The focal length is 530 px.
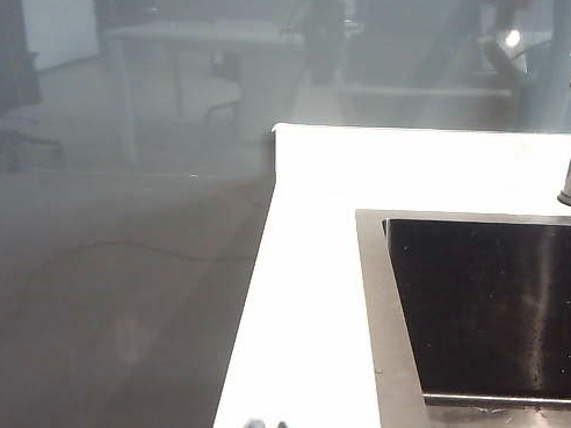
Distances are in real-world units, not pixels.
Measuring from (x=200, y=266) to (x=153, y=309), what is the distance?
0.308ft

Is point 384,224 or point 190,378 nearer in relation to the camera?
point 384,224

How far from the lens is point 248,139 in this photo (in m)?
0.640

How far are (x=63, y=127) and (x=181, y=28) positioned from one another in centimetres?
18.4

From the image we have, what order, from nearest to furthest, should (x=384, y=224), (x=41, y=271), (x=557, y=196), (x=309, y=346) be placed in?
(x=309, y=346) < (x=384, y=224) < (x=557, y=196) < (x=41, y=271)

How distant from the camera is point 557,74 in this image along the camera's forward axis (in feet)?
1.928

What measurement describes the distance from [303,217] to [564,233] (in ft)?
0.824

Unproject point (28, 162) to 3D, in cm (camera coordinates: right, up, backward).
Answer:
(-30.7, 6.1, -65.9)

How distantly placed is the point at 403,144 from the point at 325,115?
0.098 meters

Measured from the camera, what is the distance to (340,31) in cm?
59.1

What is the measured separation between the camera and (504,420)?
21.14 inches

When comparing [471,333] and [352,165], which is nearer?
[471,333]

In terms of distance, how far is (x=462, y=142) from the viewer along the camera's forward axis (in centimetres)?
60.9

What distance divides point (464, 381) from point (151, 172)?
0.439 m

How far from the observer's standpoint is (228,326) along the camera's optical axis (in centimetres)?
73.1

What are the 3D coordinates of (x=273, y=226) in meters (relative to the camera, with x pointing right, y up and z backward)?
(-0.011, -0.012, -0.484)

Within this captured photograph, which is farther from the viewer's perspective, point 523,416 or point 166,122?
point 166,122

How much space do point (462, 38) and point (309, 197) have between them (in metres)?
0.249

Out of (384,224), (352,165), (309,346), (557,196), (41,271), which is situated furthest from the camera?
(41,271)

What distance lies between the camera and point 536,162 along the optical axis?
1.973 feet

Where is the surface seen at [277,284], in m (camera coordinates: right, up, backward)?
(-0.006, -0.052, -0.386)

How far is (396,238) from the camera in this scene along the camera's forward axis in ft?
1.645

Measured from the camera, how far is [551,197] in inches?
22.12
